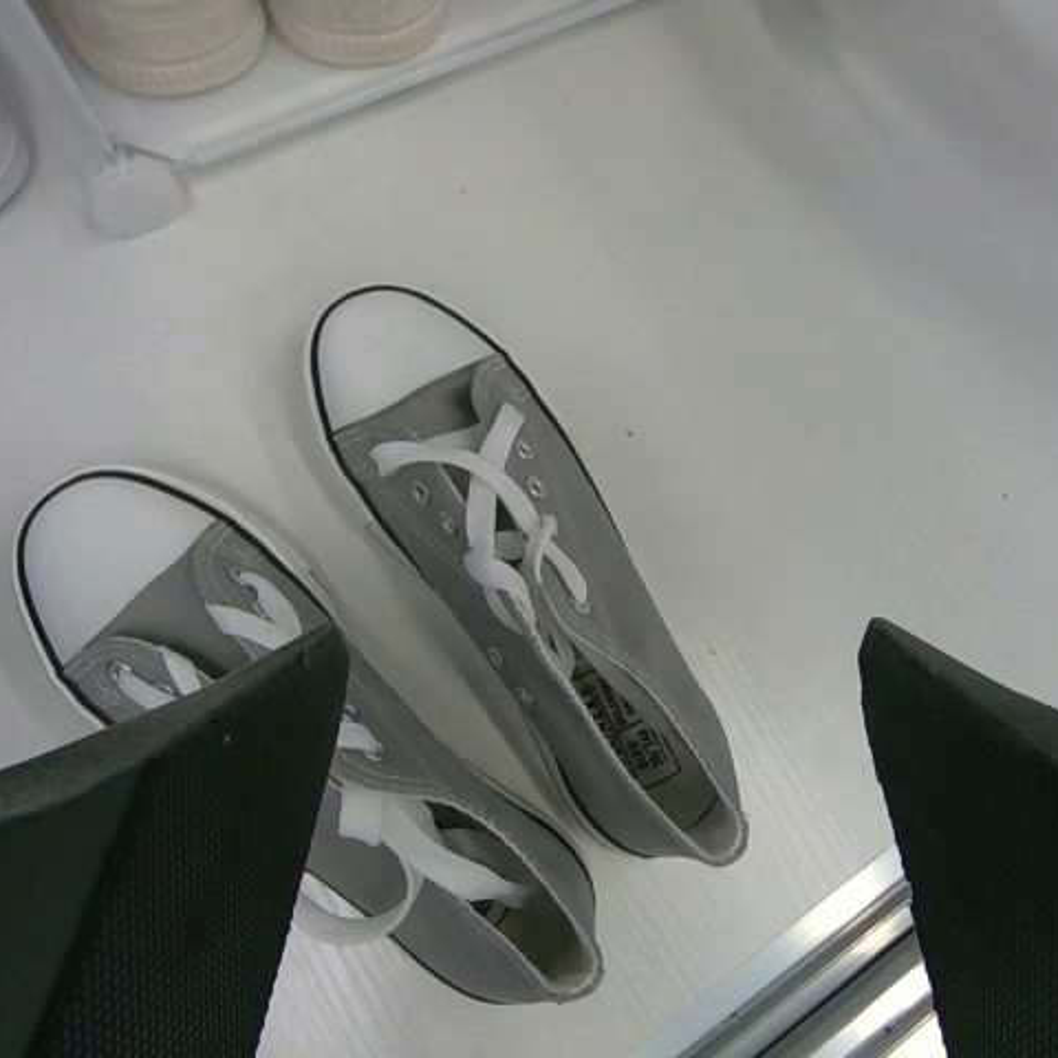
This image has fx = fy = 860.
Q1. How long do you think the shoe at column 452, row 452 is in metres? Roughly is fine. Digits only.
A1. 0.24

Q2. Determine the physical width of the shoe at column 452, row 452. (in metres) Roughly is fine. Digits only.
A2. 0.06

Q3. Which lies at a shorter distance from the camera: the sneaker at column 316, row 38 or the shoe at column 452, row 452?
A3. shoe

